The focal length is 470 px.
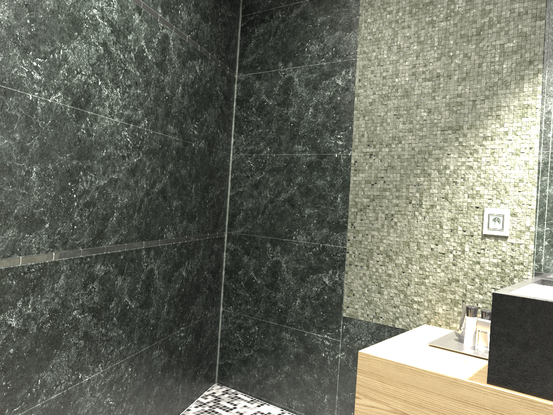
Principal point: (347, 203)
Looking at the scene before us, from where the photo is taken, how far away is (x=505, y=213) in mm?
2245

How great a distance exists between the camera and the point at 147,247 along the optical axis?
236 centimetres

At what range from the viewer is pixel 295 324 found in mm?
2967

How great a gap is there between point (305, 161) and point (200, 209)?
0.72 meters

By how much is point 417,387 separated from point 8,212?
60.7 inches

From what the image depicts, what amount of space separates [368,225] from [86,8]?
167 centimetres

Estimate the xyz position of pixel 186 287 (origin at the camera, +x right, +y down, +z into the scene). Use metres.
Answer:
(-0.96, 0.49, 2.80)

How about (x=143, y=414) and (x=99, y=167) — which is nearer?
(x=99, y=167)

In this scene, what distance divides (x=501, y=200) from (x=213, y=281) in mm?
1967

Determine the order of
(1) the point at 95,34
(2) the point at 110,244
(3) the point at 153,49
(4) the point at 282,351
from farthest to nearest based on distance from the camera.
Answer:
(4) the point at 282,351, (3) the point at 153,49, (2) the point at 110,244, (1) the point at 95,34

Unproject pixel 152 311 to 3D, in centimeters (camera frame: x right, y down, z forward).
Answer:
(-101, 56, 245)

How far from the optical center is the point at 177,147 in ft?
8.51

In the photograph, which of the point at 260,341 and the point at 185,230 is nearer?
the point at 185,230

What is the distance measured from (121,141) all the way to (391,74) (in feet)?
4.71

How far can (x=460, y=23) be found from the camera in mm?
2421

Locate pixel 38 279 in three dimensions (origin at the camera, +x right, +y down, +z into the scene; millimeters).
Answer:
(-1098, 268, 1674)

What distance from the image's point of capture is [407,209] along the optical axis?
8.36 feet

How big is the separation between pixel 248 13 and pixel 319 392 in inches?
101

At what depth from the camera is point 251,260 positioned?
321cm

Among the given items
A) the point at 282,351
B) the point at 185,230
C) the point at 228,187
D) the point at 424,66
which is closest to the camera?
the point at 424,66

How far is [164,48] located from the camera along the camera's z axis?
2404mm

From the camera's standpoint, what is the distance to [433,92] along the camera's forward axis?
98.1 inches
